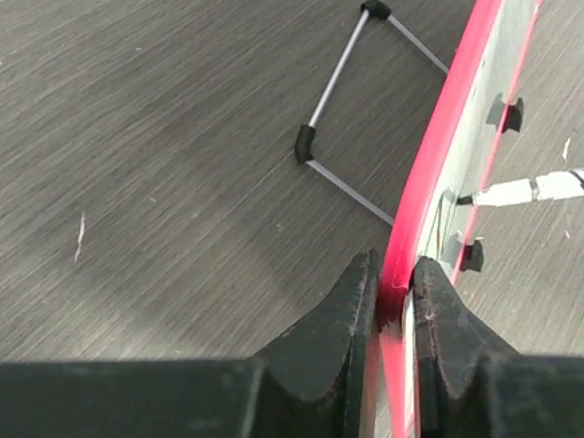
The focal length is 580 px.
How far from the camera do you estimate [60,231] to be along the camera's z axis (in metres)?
0.321

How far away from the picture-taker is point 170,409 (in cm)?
3.5

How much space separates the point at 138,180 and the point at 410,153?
20.5cm

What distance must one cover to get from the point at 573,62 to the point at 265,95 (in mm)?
378

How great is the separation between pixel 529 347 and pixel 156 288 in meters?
0.316

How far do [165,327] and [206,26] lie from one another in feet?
0.610

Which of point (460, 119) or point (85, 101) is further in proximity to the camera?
point (85, 101)

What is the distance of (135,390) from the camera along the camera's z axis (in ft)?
0.119

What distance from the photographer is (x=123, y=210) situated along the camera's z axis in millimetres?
337

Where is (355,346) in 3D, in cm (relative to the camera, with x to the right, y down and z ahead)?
(1.0, 2.0, 9.2)

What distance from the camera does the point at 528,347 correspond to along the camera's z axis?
1.556ft

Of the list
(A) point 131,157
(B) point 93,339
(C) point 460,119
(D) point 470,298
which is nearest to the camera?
(C) point 460,119

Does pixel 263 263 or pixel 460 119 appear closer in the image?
pixel 460 119

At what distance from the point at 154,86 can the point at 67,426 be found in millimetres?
339

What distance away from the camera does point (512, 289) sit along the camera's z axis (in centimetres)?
47.5

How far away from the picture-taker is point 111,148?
0.339 metres

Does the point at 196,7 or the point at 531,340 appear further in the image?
the point at 531,340

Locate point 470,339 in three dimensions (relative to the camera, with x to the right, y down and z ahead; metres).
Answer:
(0.028, 0.019, 0.087)

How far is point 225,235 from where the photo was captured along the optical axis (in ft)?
1.190

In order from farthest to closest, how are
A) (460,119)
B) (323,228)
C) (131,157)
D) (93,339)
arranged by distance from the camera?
(323,228)
(131,157)
(93,339)
(460,119)

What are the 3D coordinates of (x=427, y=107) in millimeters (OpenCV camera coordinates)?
(111, -91, 460)

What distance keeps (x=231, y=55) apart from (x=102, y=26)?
7.6cm

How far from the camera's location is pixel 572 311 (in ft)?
1.673
